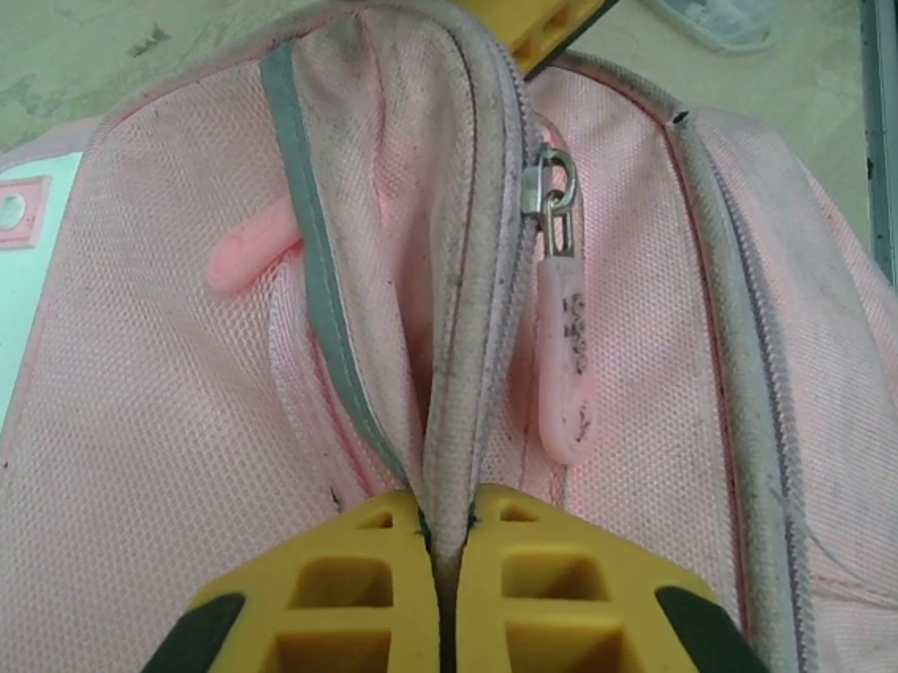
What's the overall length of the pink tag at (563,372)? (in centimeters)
3.3 cm
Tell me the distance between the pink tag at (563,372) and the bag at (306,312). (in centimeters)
4.9 cm
